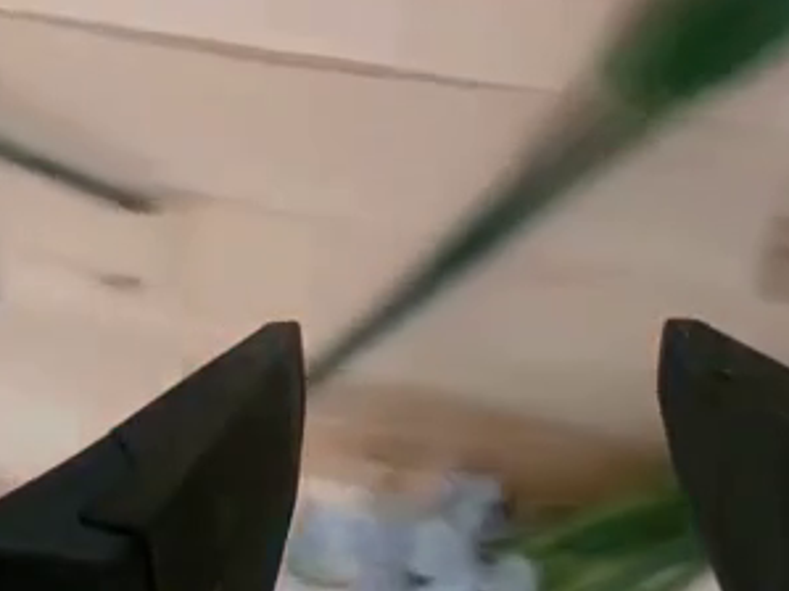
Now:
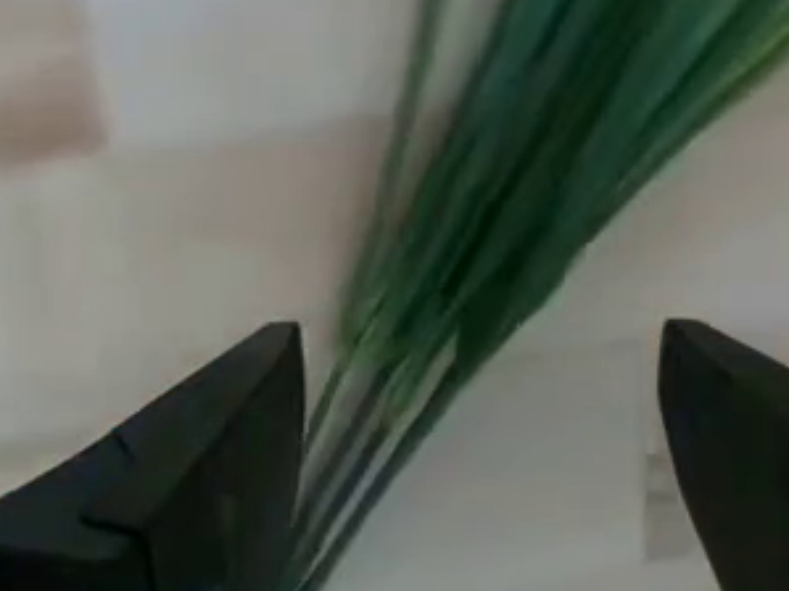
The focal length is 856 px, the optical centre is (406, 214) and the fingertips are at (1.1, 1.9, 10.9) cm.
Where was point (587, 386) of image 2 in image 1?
[753, 158]
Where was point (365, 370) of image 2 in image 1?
[611, 93]
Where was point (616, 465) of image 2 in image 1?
[746, 220]
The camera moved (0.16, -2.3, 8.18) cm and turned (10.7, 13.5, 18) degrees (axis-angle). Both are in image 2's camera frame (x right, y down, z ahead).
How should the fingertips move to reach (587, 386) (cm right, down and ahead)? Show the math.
Same point in image 1: (753, 158)
Lens distortion: small
Corrected for the turn = (753, 158) rotated by (-10.7, -13.5, -18) degrees = (529, 247)
Shift in y = 247 − 386 = -139 px
Pixels from centre = 247 − 214 = 33 px
Depth = (focal length × move down − pixels from centre × move ahead) / shift = (856 × (-2.3) − 33 × 8.18) / (-139) = (-1968.8 − 269.94) / (-139) = -2238.74 / (-139) = 16.1 cm
Right of the camera = (x − centre x) × depth / focal length = (587 − 406) × 16.1 / 856 = 3.4 cm
Down from the camera = (y − centre y) × depth / focal length = (386 − 214) × 16.1 / 856 = 3.2 cm
Offset = (right, down, depth) − fingertips = (3.4, 3.2, 16.1) − (1.1, 1.9, 10.9) = (2.3, 1.3, 5.2) cm
Between the fingers? no
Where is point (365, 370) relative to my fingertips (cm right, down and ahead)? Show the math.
Same point in image 1: (611, 93)
Lens distortion: small
Corrected for the turn = (611, 93) rotated by (-10.7, -13.5, -18) degrees = (386, 229)
Shift in y = 229 − 370 = -141 px
Pixels from centre = 229 − 214 = 15 px
Depth = (focal length × move down − pixels from centre × move ahead) / shift = (856 × (-2.3) − 15 × 8.18) / (-141) = (-1968.8 − 122.7) / (-141) = -2091.5 / (-141) = 14.8 cm
Right of the camera = (x − centre x) × depth / focal length = (365 − 406) × 14.8 / 856 = -0.7 cm
Down from the camera = (y − centre y) × depth / focal length = (370 − 214) × 14.8 / 856 = 2.7 cm
Offset = (right, down, depth) − fingertips = (-0.7, 2.7, 14.8) − (1.1, 1.9, 10.9) = (-1.8, 0.8, 3.9) cm
Between the fingers? no
